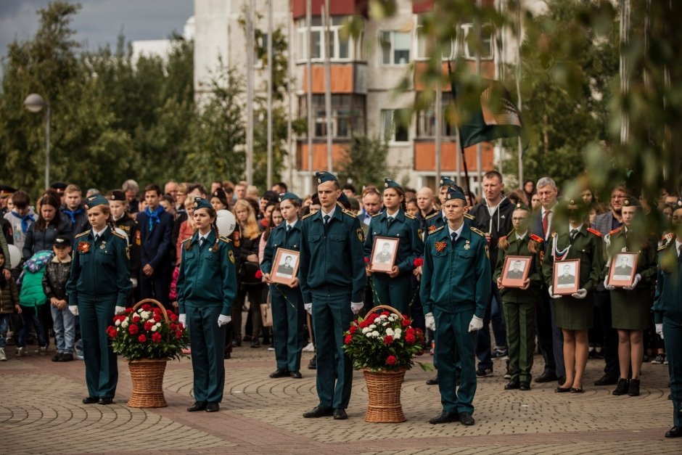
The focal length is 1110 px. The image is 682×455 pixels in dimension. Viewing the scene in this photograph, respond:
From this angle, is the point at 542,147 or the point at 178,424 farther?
the point at 542,147

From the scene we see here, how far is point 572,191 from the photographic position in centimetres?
434

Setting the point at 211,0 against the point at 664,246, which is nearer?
the point at 664,246

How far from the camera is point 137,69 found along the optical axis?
238 ft

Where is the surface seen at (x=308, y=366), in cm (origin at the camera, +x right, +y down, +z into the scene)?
(-44, 189, 1516)

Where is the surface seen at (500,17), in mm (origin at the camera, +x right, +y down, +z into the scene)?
(650, -856, 4547)

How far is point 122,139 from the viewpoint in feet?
166

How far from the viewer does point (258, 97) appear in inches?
1620

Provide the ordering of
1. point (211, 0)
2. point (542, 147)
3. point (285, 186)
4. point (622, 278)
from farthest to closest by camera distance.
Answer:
point (211, 0)
point (542, 147)
point (285, 186)
point (622, 278)

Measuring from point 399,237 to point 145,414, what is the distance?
13.6 feet

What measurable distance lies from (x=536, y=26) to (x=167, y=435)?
6763 millimetres

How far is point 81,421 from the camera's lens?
36.7 ft

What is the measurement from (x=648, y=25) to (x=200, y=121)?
34.0m

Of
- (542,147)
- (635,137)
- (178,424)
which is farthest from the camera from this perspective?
(542,147)

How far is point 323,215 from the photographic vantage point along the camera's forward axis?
11.5m

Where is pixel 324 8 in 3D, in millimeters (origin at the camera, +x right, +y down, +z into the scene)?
(-552, -7410, 37656)

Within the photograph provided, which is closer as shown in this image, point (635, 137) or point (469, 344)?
point (635, 137)

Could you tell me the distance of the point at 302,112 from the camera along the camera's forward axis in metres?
50.5

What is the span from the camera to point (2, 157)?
145 feet

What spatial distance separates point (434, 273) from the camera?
444 inches

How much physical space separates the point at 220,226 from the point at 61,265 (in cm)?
240

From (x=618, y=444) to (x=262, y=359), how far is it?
7114 millimetres

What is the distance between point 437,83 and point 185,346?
817 cm
